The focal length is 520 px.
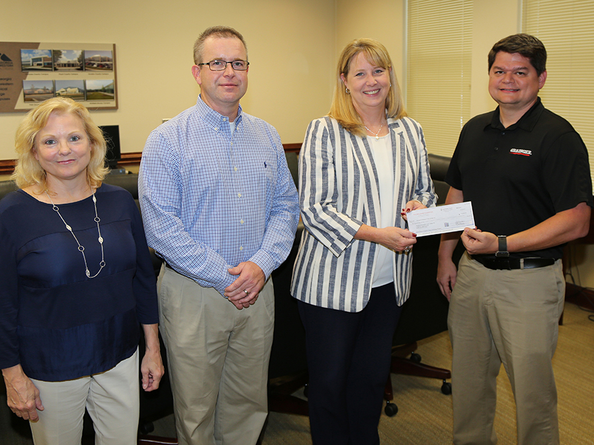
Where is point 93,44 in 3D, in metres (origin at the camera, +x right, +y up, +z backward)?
(-2.27, 1.98, -5.76)

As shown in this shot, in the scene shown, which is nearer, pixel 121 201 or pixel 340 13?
pixel 121 201

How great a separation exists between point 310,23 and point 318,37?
222mm

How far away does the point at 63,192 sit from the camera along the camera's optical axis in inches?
62.2

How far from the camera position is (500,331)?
6.65 feet

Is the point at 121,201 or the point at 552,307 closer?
the point at 121,201

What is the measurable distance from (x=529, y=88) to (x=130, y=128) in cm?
506

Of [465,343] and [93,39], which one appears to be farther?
[93,39]

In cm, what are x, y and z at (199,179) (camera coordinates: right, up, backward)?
(-33, 15, -177)

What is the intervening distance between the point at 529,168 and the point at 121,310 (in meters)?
1.49

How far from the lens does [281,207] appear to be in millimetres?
2038

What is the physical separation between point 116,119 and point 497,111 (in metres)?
4.93

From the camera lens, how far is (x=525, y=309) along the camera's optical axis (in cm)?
195

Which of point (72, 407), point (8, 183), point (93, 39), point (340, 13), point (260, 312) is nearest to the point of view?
point (72, 407)

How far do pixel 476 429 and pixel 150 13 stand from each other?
5581 mm

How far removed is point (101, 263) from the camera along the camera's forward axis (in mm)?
1542

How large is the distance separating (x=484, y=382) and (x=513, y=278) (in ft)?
1.65

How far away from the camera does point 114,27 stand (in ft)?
19.2

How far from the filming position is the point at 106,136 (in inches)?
217

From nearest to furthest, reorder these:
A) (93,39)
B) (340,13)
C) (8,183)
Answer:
1. (8,183)
2. (93,39)
3. (340,13)

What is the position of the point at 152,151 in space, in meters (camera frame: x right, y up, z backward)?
(-0.49, 0.24, -1.75)

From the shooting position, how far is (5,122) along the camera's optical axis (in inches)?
218

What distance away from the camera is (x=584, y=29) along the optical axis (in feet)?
13.6
